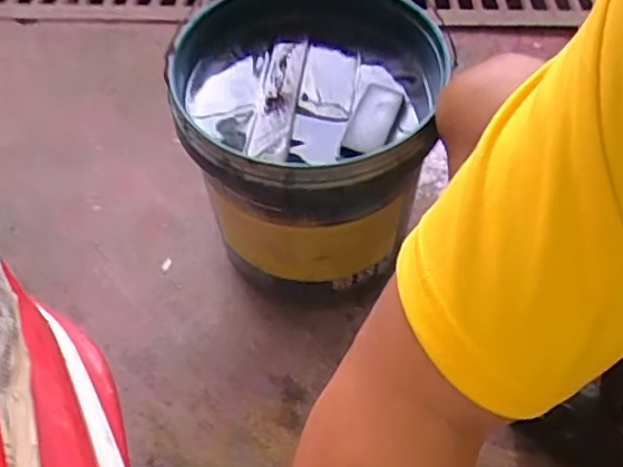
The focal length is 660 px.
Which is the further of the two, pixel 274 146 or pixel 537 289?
pixel 274 146

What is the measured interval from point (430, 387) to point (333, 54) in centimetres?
58.8

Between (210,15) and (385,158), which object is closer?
(385,158)

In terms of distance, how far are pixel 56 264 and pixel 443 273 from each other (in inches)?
30.67

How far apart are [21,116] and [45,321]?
693 millimetres

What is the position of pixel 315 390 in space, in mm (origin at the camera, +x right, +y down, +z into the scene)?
(6, 200, 839)

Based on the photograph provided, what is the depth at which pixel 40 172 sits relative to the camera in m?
1.063

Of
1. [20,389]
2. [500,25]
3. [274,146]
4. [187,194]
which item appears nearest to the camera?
[20,389]

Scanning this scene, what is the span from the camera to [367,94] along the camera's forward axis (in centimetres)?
75.8

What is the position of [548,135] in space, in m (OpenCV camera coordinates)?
(0.098, -0.040, 0.268)

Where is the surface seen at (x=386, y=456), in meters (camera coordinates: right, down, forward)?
(0.034, 0.103, 0.304)

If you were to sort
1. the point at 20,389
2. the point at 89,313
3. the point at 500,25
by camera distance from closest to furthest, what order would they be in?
the point at 20,389, the point at 89,313, the point at 500,25

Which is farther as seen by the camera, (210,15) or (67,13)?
(67,13)

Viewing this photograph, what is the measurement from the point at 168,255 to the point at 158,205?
100mm

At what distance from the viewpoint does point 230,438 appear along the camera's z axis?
0.800 meters

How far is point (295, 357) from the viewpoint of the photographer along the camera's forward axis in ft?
2.844

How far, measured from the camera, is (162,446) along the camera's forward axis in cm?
79.3

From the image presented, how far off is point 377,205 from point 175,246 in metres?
0.372

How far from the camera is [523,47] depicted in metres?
1.277

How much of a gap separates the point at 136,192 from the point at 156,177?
0.128 feet

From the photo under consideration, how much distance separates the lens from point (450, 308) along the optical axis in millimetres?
286

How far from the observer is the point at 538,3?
4.479 feet

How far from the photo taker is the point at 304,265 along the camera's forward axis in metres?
0.782
